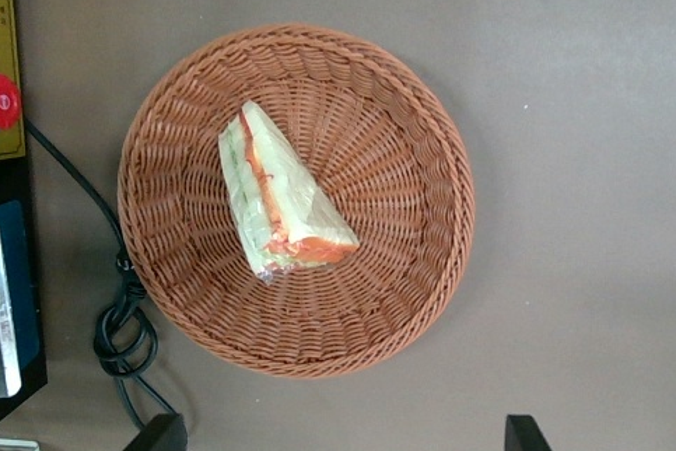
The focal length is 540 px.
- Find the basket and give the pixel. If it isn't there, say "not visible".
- x=400, y=174
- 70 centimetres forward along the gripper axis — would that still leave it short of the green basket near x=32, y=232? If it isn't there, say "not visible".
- not visible
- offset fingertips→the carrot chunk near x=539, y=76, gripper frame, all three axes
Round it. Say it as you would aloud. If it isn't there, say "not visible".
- not visible
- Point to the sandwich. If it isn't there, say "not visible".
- x=280, y=198
